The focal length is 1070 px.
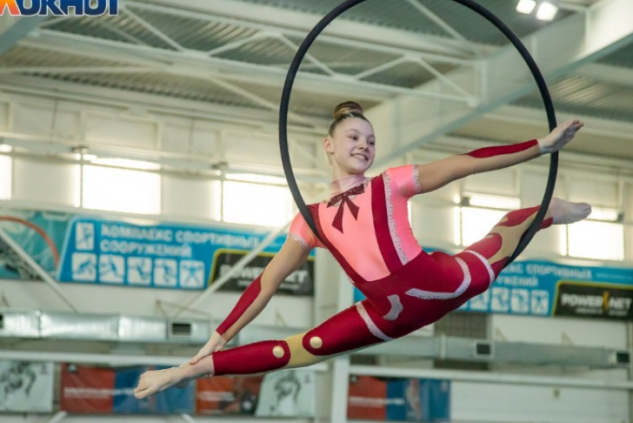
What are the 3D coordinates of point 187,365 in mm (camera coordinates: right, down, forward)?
(-618, 739, 5124)

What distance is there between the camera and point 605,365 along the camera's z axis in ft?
67.0

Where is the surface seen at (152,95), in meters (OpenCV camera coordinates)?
(-2.82, -1.99, 18.45)

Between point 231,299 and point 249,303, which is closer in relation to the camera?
point 249,303

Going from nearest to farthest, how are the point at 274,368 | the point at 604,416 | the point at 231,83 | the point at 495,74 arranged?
1. the point at 274,368
2. the point at 495,74
3. the point at 231,83
4. the point at 604,416

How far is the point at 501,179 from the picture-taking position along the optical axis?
69.3 feet

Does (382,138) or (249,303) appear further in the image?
(382,138)

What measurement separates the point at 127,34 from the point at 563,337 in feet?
35.9

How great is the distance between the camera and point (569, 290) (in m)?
21.2

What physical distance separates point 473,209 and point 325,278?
3.40 m

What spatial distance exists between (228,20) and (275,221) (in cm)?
535

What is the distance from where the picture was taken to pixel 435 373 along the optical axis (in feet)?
65.1

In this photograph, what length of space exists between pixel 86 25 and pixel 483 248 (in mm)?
11651

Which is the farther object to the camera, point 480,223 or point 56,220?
point 480,223

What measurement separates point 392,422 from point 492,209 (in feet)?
15.0

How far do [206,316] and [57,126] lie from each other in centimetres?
400

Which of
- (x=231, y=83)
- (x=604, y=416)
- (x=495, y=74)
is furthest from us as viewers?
(x=604, y=416)

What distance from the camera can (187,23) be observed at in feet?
50.9

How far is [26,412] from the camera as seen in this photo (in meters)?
17.0

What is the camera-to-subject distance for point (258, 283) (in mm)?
5373

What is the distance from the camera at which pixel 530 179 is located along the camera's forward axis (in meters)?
21.4

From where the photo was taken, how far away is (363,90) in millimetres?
17058

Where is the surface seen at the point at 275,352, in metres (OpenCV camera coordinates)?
(-0.20, 0.68, 5.14)
